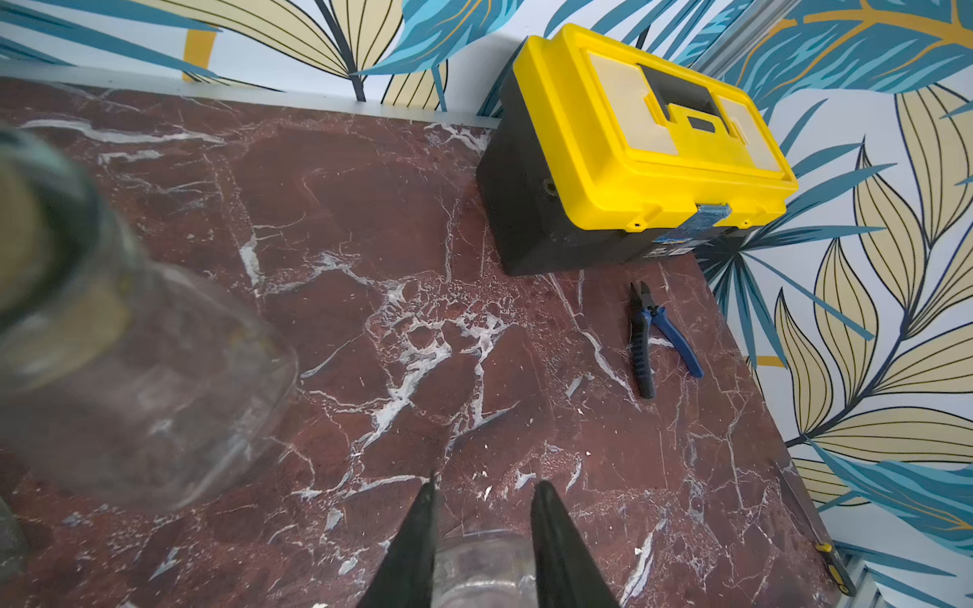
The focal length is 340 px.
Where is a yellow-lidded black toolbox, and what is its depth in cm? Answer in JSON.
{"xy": [633, 161], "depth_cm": 25.9}
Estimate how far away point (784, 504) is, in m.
0.478
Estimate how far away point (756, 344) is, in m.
0.583
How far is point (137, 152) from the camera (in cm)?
27.7
